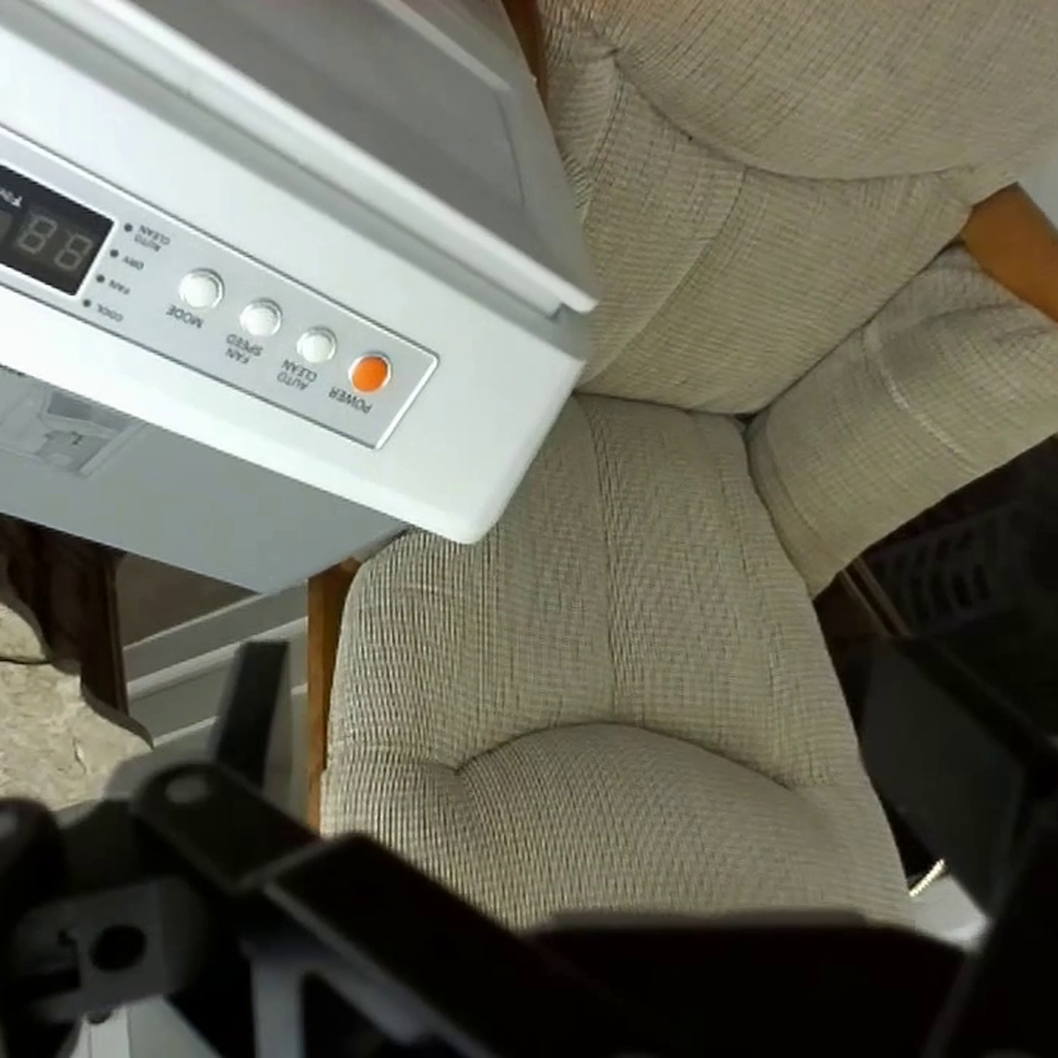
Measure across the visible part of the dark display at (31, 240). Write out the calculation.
Actual span ≈ 2.8 cm
Opposite edges: (17, 271), (55, 193)
Span in the image = sqrt((55 - 17)^2 + (271 - 193)^2) = 87 px
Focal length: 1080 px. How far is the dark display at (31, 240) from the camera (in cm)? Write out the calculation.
Distance from the camera = focal length * actual span / span in the image = 1080 * 2.8 / 87 = 34.8 cm
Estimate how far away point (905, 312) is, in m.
0.994
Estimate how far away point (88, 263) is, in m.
0.358
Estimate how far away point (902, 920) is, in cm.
89.0
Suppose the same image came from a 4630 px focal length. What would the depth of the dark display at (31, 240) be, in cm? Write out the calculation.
Distance from the camera = focal length * actual span / span in the image = 4630 * 2.8 / 87 = 149.0 cm
